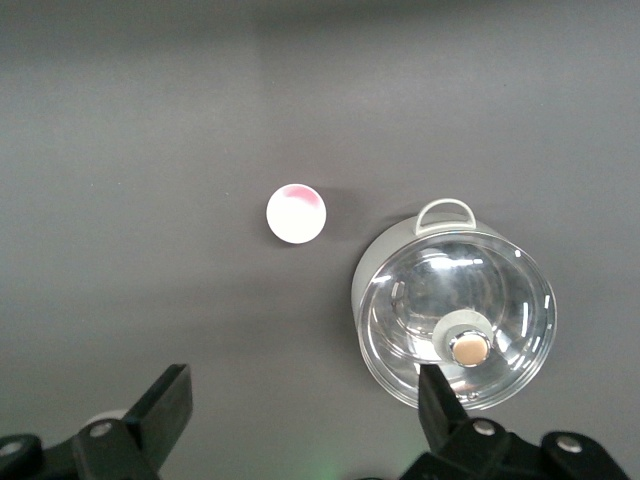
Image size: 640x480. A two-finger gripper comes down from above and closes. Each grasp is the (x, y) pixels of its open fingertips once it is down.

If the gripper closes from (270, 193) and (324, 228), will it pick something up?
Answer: Yes

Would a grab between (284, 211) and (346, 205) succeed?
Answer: No

